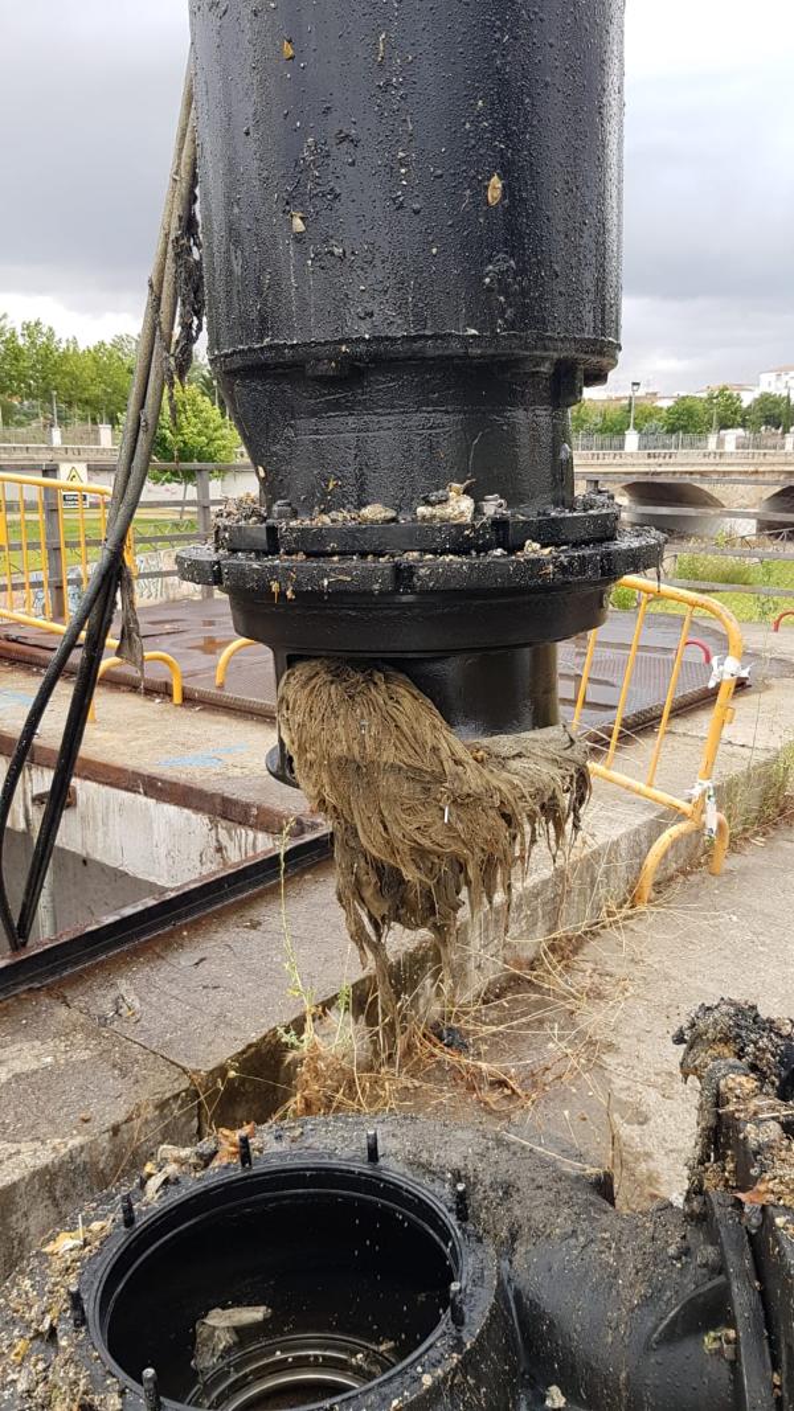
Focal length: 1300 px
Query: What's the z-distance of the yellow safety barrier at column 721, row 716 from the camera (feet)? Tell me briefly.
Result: Somewhere near 12.9 feet.
